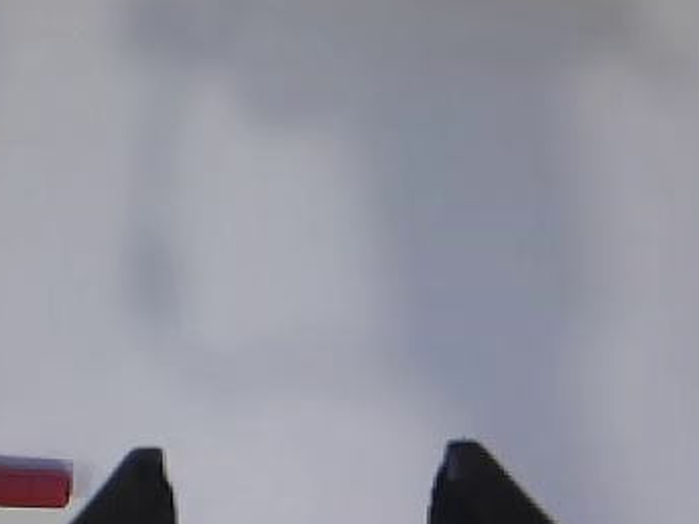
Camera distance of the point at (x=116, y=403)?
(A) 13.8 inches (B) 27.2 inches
(A)
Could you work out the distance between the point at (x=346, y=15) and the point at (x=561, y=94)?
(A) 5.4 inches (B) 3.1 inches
(B)
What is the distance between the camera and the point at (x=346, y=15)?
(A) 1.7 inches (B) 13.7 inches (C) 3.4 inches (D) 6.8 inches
(B)
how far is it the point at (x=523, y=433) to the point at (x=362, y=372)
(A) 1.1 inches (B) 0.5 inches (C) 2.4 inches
(C)
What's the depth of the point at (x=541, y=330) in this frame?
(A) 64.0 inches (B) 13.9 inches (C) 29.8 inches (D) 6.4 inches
(B)
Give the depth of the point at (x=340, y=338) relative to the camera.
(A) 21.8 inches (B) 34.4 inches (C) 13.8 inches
(C)
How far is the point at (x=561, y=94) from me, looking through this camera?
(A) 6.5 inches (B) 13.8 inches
(B)
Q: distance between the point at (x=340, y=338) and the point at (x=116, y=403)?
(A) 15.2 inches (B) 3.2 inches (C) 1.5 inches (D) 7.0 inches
(B)
